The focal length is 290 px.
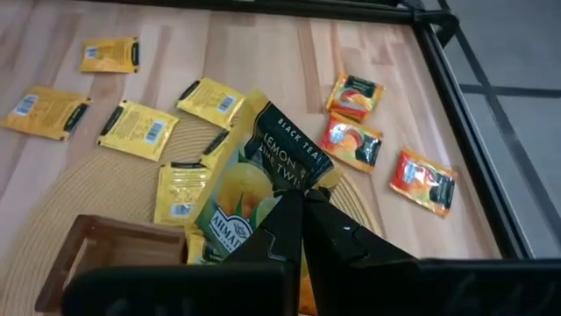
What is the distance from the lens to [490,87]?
1.738 meters

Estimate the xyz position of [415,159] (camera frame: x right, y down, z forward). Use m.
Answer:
(0.175, 0.004, 0.366)

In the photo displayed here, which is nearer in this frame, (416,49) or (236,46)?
(236,46)

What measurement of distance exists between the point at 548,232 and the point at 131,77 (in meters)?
1.783

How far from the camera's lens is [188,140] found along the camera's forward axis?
0.343 meters

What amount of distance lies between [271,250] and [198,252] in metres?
0.179

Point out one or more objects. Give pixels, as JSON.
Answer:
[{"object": "green-and-yellow tea sachet", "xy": [254, 175]}]

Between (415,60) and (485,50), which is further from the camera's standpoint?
(485,50)

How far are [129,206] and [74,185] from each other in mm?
66

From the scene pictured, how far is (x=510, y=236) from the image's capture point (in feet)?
1.044

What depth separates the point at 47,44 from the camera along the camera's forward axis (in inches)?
15.48

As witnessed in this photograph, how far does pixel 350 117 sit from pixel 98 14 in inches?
16.14

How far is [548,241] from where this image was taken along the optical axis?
4.235 feet

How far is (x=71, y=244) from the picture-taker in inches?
8.60

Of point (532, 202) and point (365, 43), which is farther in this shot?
point (532, 202)

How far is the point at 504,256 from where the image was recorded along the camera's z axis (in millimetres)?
318

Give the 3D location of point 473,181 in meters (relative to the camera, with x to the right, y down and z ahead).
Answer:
(0.251, 0.032, 0.364)

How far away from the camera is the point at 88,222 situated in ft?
0.758
